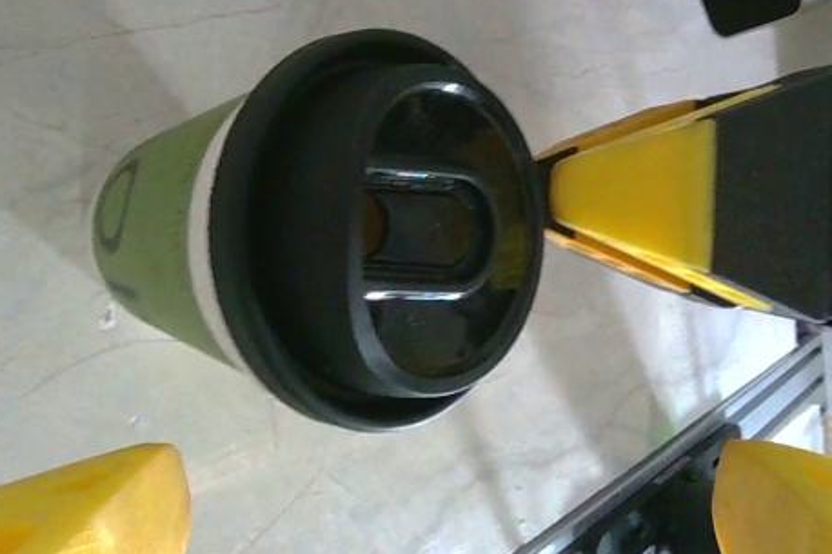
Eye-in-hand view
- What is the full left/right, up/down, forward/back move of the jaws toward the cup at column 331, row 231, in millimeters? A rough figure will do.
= 20 to the left / 15 up / 42 forward
